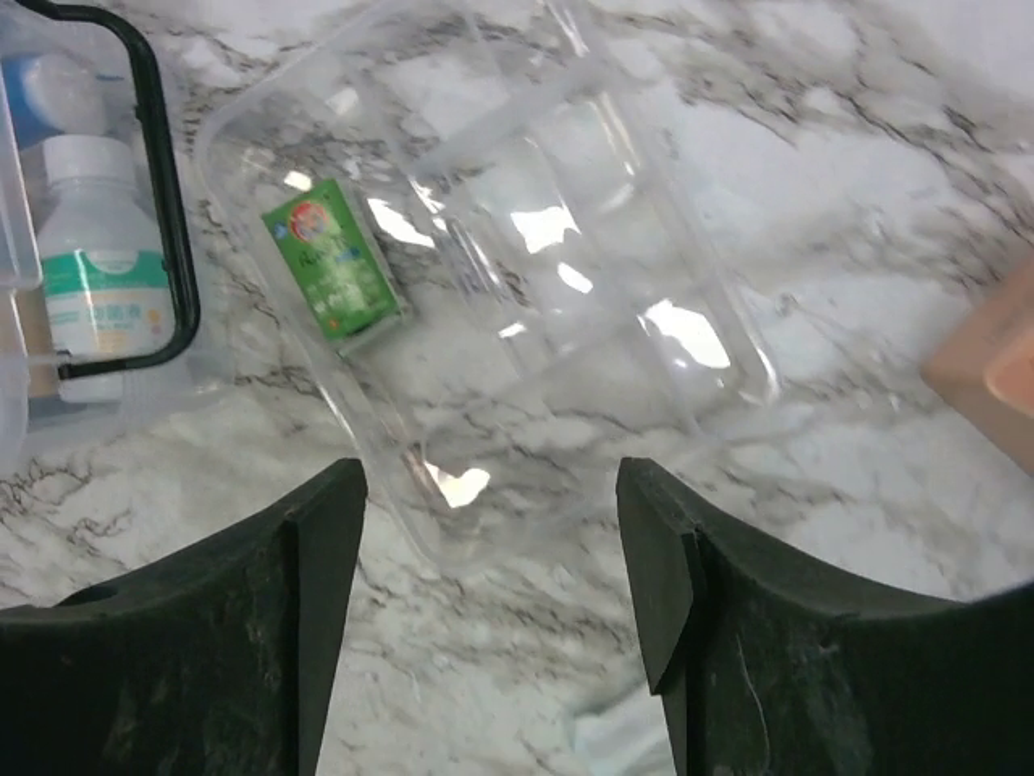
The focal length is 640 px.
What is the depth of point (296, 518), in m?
0.104
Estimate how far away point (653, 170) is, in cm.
25.2
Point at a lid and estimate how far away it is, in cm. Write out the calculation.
Pixel: (70, 154)
Edge pixels: (89, 136), (89, 177)
Span in pixels = 177 - 136 = 41 px
Real span ≈ 1.5 cm
Depth = focal length * real span / span in pixels = 640 * 1.5 / 41 = 23.4 cm
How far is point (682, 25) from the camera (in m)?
0.245
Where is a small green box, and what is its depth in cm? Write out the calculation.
Pixel: (328, 254)
Edge pixels: (299, 197), (368, 327)
Span in pixels = sqrt((368 - 299)^2 + (327 - 197)^2) = 147 px
Real span ≈ 5.6 cm
Depth = focal length * real span / span in pixels = 640 * 5.6 / 147 = 24.4 cm
